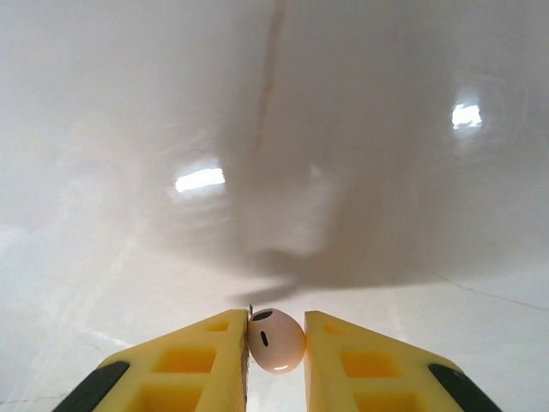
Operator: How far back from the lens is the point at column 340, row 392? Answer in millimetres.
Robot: 55
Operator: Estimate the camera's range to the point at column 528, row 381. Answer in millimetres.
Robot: 113
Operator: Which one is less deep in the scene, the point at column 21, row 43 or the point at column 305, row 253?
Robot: point at column 21, row 43
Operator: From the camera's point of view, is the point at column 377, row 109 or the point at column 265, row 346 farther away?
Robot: point at column 265, row 346
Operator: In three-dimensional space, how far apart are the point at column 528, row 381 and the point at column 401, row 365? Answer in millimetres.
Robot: 85
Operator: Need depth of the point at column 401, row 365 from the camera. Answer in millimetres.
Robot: 63
